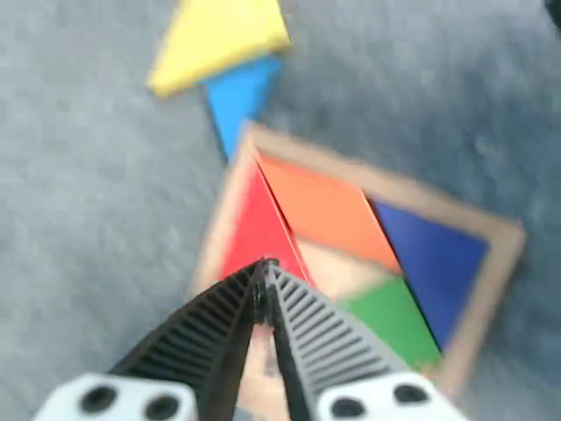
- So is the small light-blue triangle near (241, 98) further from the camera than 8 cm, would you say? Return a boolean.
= true
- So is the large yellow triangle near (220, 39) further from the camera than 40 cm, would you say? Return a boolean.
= false
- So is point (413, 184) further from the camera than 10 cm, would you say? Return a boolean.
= true
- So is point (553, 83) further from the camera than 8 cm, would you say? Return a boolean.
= true
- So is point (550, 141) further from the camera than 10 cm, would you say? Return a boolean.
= true
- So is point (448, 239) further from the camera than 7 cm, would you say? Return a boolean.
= true
